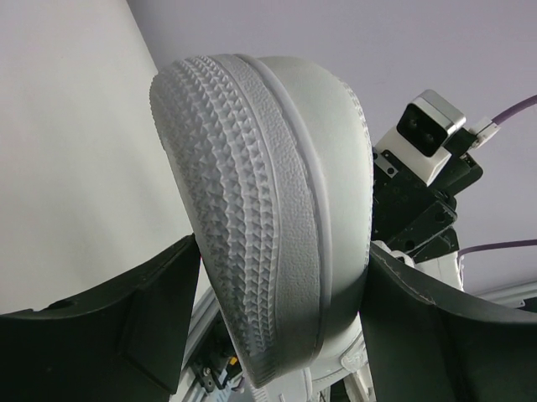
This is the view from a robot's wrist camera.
* **the chunky white sneaker distance from lens:** 7 centimetres
* **the chunky white sneaker - width:** 5 centimetres
* **the chunky white sneaker tip-to-tip length:** 9 centimetres
